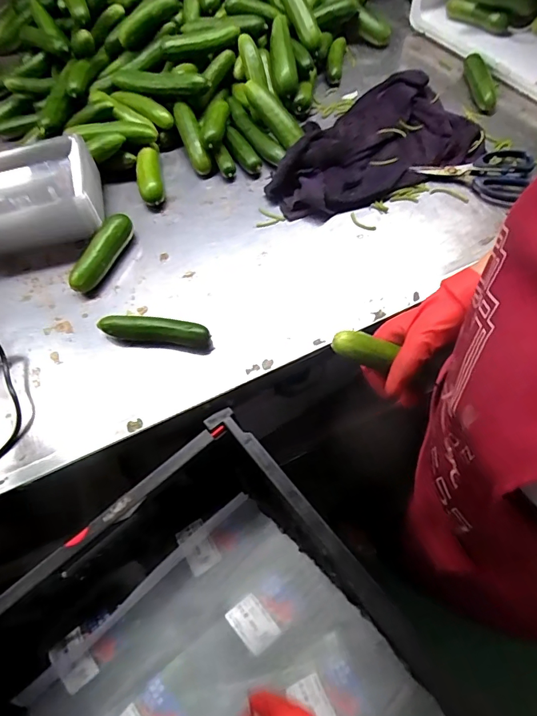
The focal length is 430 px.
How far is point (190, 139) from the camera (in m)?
0.59
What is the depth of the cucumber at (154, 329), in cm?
51.0
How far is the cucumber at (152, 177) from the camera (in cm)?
59.7
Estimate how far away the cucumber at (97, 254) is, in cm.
55.5
